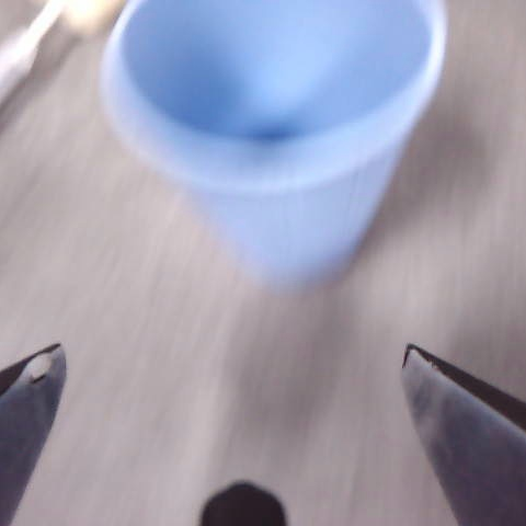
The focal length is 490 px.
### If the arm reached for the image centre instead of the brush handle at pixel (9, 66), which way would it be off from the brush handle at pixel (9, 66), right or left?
right

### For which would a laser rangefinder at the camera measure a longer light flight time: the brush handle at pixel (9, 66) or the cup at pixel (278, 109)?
the brush handle

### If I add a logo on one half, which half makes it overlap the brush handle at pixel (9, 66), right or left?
left

